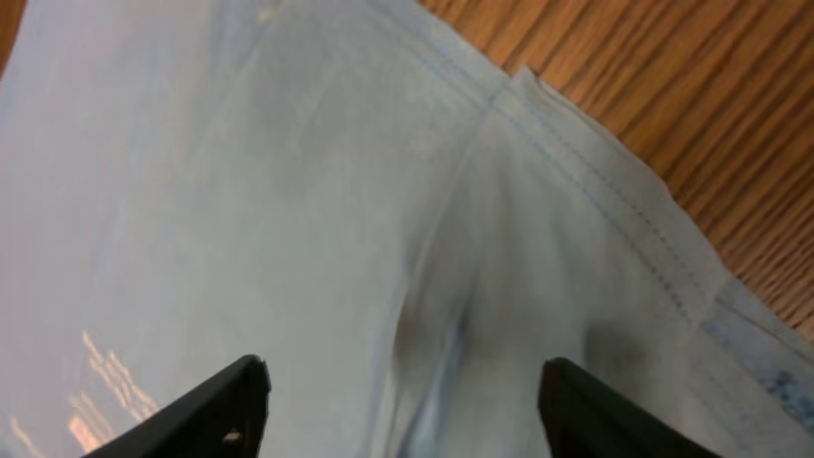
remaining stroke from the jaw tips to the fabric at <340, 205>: 85 mm
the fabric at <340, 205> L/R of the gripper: left
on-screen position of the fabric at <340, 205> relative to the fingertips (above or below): above
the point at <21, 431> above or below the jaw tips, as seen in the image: below
